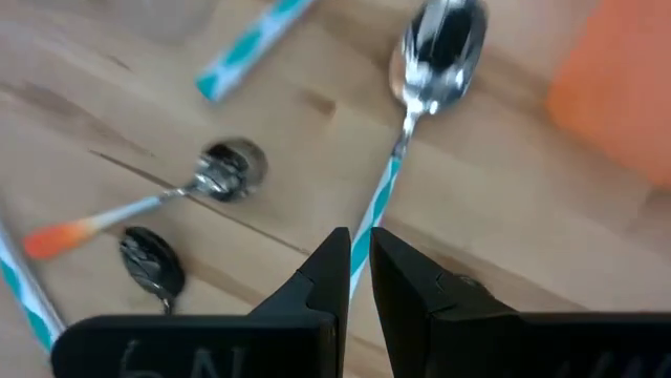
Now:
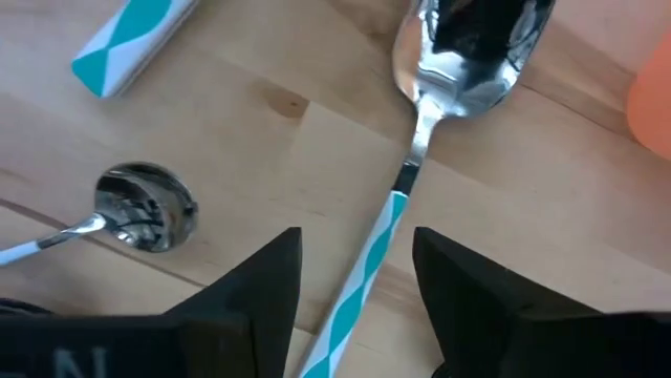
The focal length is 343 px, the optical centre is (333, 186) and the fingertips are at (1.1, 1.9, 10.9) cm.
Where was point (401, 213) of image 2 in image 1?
[397, 172]
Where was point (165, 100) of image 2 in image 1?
[248, 104]
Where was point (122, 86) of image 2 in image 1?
[226, 94]
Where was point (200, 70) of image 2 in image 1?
[271, 85]
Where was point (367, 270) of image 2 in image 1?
[375, 213]
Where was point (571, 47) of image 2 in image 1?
[507, 63]
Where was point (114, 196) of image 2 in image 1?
[213, 161]
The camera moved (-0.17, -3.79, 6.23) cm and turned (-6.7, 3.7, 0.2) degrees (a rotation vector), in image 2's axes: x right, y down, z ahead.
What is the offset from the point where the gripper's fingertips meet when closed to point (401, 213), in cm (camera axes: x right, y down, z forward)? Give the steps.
Match in image 1: (397, 172)
Lens distortion: small
Corrected for the turn = (397, 172) rotated by (6.7, -3.7, -0.2) degrees = (375, 132)
Parallax in y = 132 − 213 = -81 px
Pixels from centre = 132 − 186 = -54 px
Depth = (focal length × move down − pixels from centre × move ahead) ÷ parallax = (343 × (-3.79) − (-54) × 6.23) ÷ (-81) = (-1299.97 − (-336.42)) ÷ (-81) = -963.55 ÷ (-81) = 11.9 cm
Right of the camera = (x − centre x) × depth ÷ focal length = (401 − 333) × 11.9 ÷ 343 = 2.4 cm
Down from the camera = (y − centre y) × depth ÷ focal length = (213 − 186) × 11.9 ÷ 343 = 0.9 cm
Offset = (right, down, depth) − fingertips = (2.4, 0.9, 11.9) − (1.1, 1.9, 10.9) = (1.3, -1.0, 1.0) cm
Would closing now pinch that exact spot? maybe
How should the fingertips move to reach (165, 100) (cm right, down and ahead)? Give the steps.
Match in image 1: (248, 104)
Lens distortion: small
Corrected for the turn = (248, 104) rotated by (6.7, -3.7, -0.2) degrees = (220, 59)
Parallax in x = 220 − 165 = 55 px
Pixels from centre = 220 − 333 = -113 px
Depth = (focal length × move right − pixels from centre × move ahead) ÷ parallax = (343 × (-0.17) − (-113) × 6.23) ÷ 55 = (-58.31 − (-703.99)) ÷ 55 = 645.68 ÷ 55 = 11.7 cm
Right of the camera = (x − centre x) × depth ÷ focal length = (165 − 333) × 11.7 ÷ 343 = -5.7 cm
Down from the camera = (y − centre y) × depth ÷ focal length = (100 − 186) × 11.7 ÷ 343 = -2.9 cm
Offset = (right, down, depth) − fingertips = (-5.7, -2.9, 11.7) − (1.1, 1.9, 10.9) = (-6.8, -4.8, 0.8) cm
Would closing now pinch that exact spot? no
